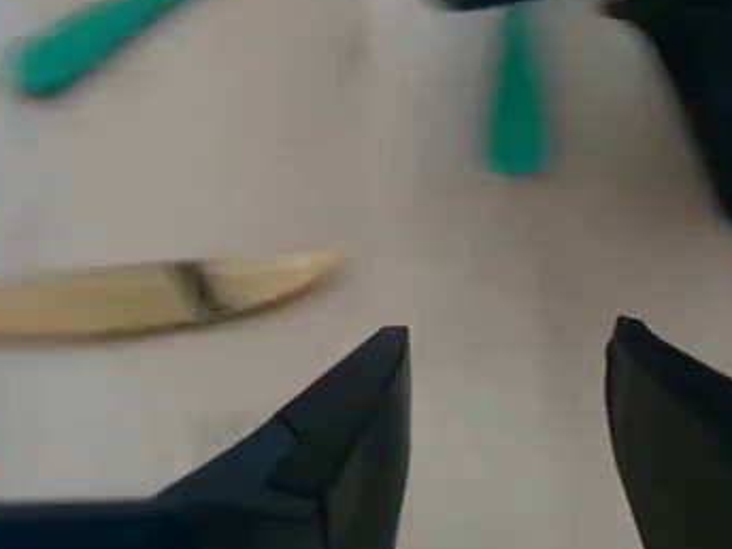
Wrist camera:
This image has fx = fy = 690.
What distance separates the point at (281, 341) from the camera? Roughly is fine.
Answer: 19 cm.
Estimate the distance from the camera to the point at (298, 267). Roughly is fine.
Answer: 20 cm.
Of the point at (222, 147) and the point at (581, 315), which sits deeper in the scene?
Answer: The point at (222, 147).
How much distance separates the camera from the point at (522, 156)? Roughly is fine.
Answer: 22 cm.
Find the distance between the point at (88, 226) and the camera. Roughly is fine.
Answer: 21 cm.
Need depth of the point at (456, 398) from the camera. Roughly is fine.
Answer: 18 cm.
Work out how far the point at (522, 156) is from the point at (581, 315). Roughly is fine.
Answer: 6 cm.
